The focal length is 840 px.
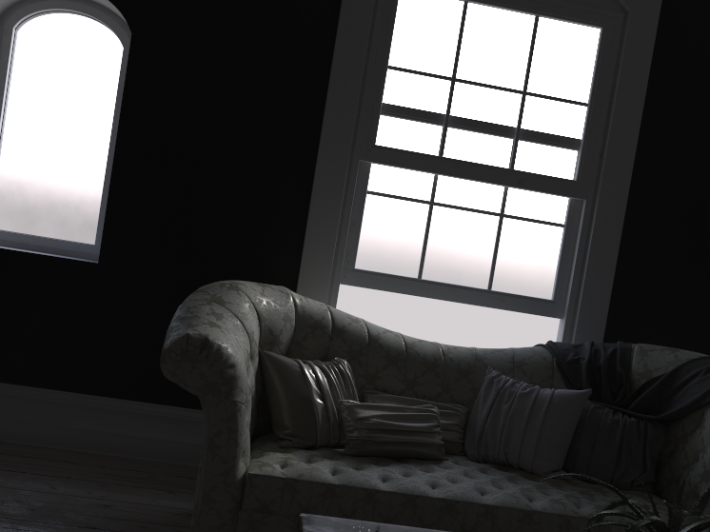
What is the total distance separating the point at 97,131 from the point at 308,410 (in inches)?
94.9

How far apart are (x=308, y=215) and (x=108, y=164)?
130 centimetres

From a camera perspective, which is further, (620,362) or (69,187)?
(69,187)

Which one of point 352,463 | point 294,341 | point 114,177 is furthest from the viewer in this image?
point 114,177

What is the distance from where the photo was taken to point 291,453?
3.61 m

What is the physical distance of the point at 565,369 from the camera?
4.37 metres

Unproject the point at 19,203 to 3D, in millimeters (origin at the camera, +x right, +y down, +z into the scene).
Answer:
(-2012, -374, 5122)

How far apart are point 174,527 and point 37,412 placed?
147 centimetres

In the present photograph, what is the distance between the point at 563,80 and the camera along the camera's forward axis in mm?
4996

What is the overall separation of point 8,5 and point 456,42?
2.62m

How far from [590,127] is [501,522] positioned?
2582 millimetres

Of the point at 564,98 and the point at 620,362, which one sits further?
the point at 564,98

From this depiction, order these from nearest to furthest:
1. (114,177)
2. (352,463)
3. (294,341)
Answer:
(352,463)
(294,341)
(114,177)

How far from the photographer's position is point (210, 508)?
326cm

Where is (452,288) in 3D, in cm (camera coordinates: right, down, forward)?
(58, 14, 497)

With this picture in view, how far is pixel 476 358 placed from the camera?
14.6 ft

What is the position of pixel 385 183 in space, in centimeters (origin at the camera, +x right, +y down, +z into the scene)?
(18, -48, 496)

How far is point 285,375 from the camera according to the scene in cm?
385

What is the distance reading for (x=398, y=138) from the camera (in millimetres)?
4908

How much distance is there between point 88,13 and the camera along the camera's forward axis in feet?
16.8

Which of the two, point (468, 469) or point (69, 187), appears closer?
point (468, 469)

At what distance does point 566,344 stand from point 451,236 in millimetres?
949

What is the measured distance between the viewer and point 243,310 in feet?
12.4
